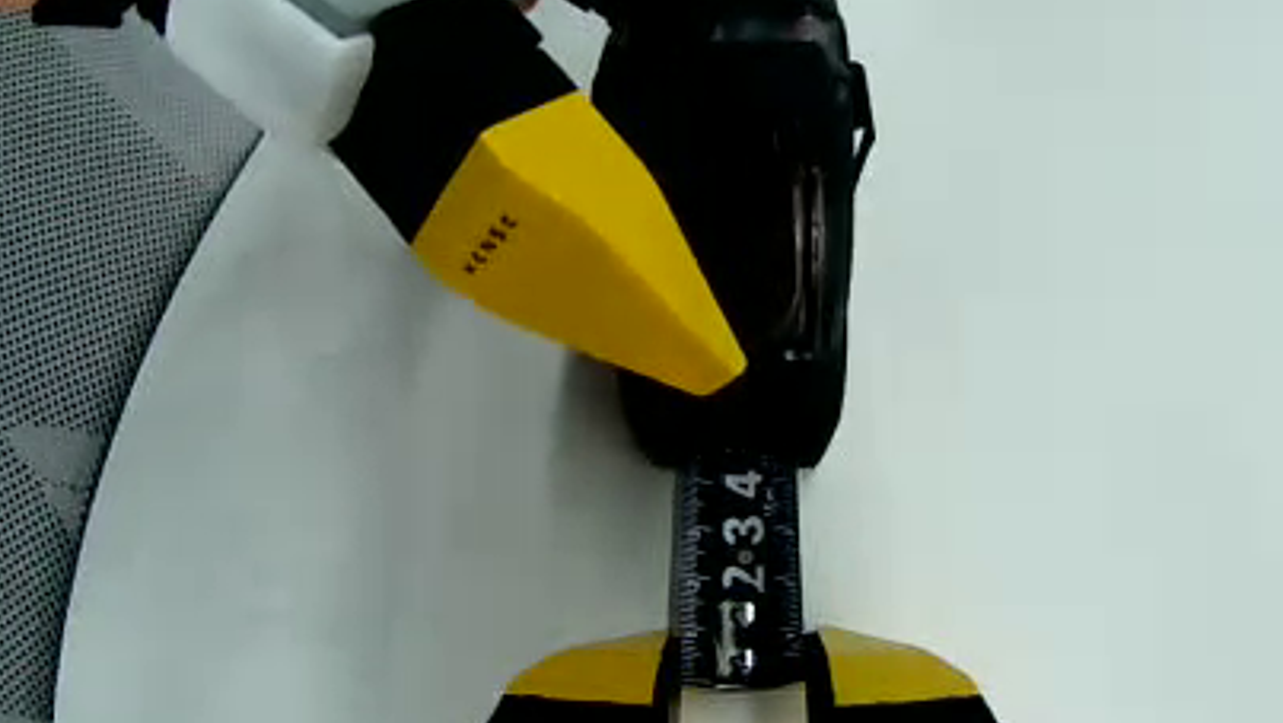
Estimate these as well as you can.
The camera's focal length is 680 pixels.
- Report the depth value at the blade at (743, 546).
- 0.119 metres
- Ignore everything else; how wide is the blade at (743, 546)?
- 0.023 metres
